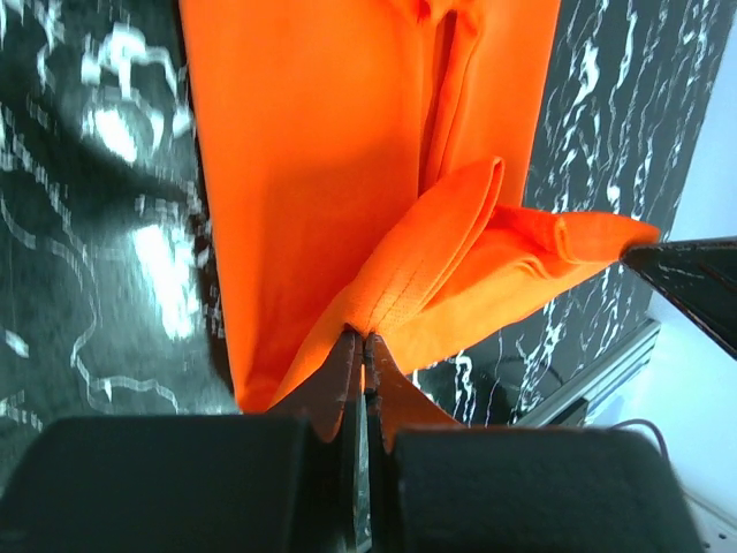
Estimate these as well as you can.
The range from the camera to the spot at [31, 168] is 15.5 cm.
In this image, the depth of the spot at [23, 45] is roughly 14.2 cm.
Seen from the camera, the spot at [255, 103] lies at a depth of 18.8 cm.
